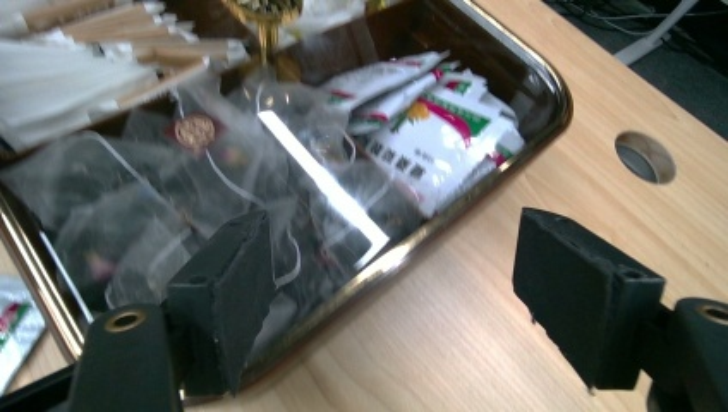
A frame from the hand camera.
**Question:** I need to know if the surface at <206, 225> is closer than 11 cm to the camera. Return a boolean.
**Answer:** False

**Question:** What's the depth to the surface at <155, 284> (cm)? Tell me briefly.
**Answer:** Around 13.2 cm.

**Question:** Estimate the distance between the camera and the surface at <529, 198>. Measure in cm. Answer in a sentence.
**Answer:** It's roughly 24.5 cm from the lens.

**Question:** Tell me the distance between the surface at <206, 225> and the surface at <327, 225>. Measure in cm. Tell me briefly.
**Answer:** Looks like 4.6 cm.

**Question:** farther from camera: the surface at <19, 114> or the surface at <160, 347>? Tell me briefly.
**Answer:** Farther: the surface at <19, 114>

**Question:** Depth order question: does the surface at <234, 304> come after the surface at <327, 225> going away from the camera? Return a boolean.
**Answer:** False

